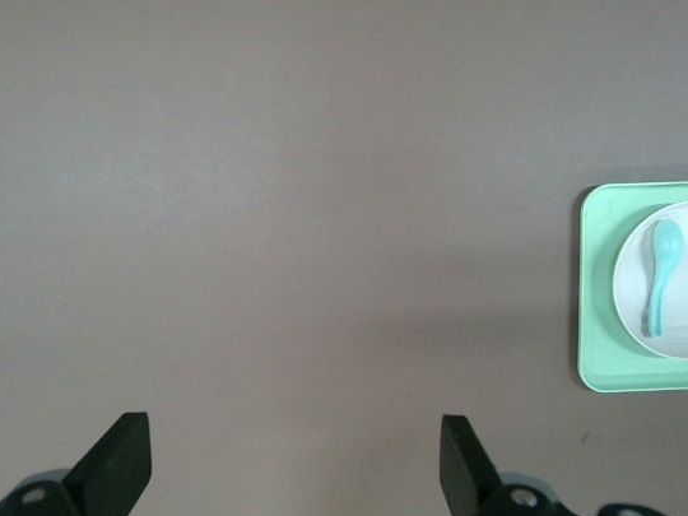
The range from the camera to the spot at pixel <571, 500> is 0.667 m.
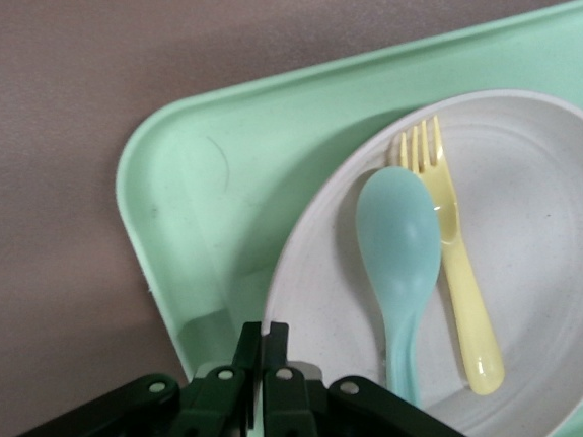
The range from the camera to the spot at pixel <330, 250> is 0.162 m.
